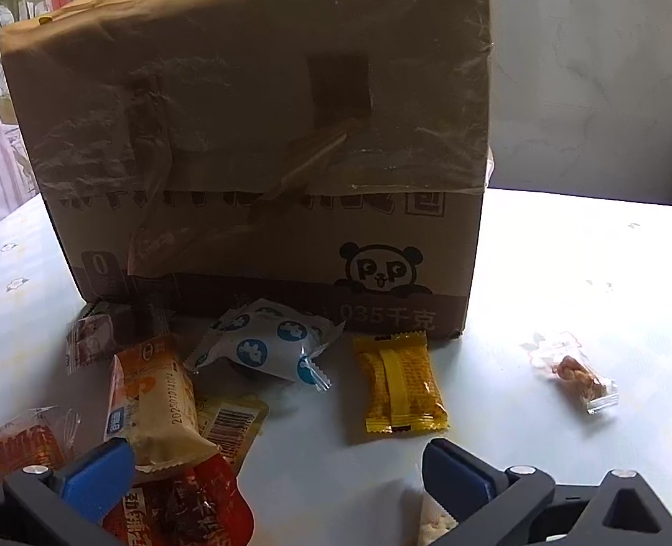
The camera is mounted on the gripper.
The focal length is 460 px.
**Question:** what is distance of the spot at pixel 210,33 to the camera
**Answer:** It's roughly 202 millimeters from the lens.

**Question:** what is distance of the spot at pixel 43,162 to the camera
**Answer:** It's roughly 268 millimeters from the lens.

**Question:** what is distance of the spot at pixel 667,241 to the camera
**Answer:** It's roughly 392 millimeters from the lens.

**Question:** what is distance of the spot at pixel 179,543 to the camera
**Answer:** It's roughly 168 millimeters from the lens.

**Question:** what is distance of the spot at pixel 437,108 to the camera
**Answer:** It's roughly 208 millimeters from the lens.

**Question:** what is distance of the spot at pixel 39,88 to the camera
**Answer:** It's roughly 234 millimeters from the lens.

